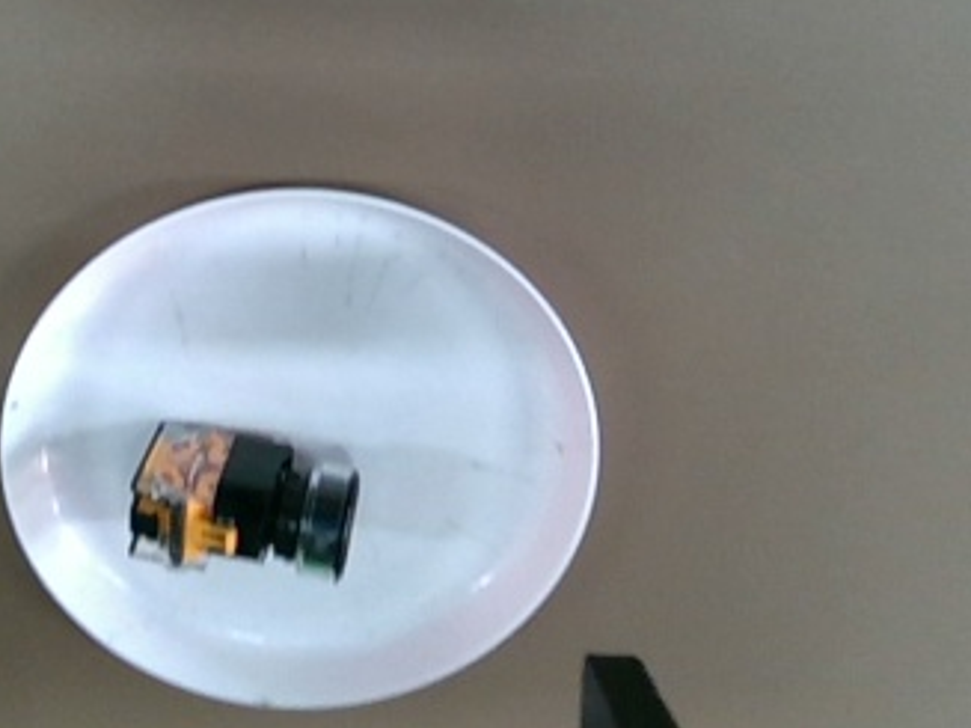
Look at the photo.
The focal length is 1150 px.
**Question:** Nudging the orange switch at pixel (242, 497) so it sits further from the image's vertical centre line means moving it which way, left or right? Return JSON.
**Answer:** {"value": "left"}

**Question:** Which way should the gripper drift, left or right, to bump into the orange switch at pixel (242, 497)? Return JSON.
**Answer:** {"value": "left"}

